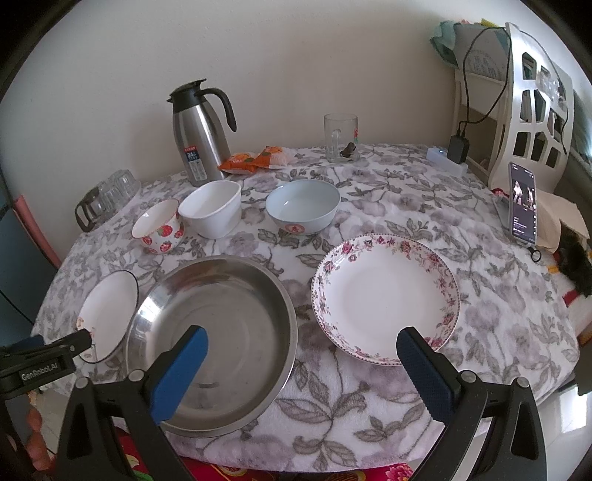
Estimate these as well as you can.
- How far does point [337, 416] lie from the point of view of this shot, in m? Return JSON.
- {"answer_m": 0.185}
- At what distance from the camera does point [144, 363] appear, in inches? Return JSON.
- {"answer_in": 8.9}
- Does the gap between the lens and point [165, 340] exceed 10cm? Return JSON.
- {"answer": true}
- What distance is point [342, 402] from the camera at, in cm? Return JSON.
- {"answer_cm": 19.5}
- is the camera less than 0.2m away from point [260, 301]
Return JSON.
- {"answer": false}
